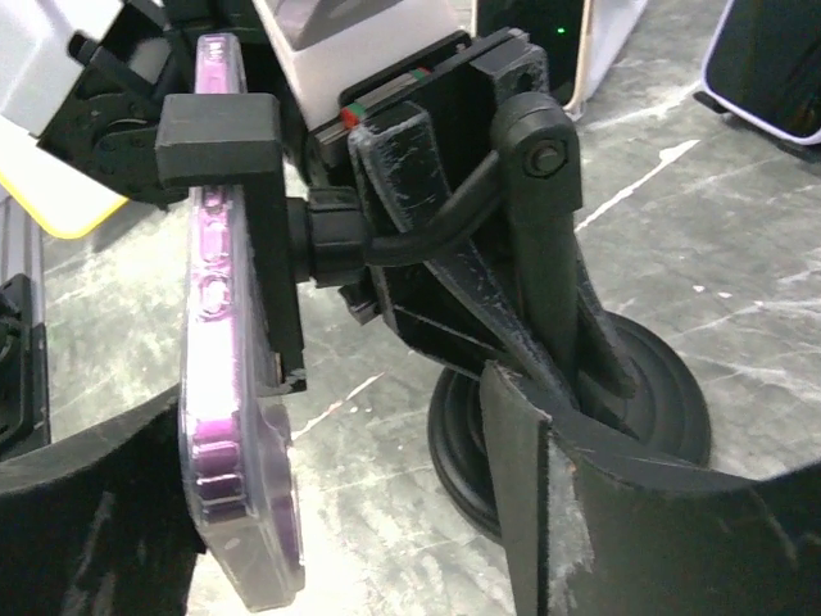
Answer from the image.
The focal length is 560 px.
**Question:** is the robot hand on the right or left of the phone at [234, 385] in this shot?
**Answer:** right

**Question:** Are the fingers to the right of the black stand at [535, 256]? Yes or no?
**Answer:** no

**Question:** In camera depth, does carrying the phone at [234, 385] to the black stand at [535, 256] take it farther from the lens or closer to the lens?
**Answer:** farther

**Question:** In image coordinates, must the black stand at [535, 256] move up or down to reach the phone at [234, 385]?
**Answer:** down

